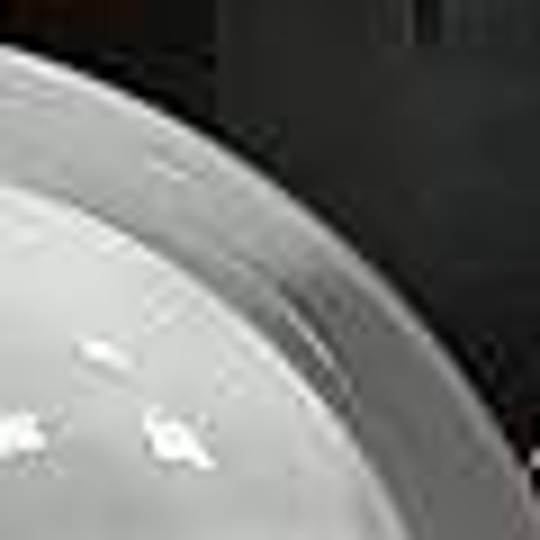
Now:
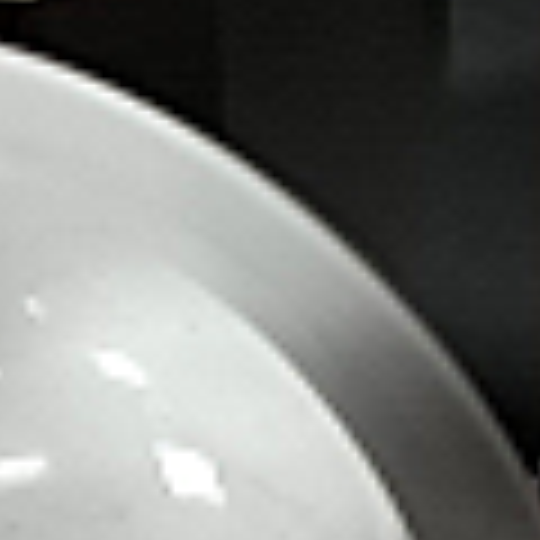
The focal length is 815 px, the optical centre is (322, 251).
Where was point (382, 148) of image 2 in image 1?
[374, 140]
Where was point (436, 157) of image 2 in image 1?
[428, 149]
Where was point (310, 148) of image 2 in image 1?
[302, 140]
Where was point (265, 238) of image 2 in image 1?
moved
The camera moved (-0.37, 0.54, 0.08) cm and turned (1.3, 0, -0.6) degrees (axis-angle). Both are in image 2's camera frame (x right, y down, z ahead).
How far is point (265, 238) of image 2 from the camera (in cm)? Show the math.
Match in image 1: it moved, so can't triangulate
Depth by eye ~ 10.6 cm
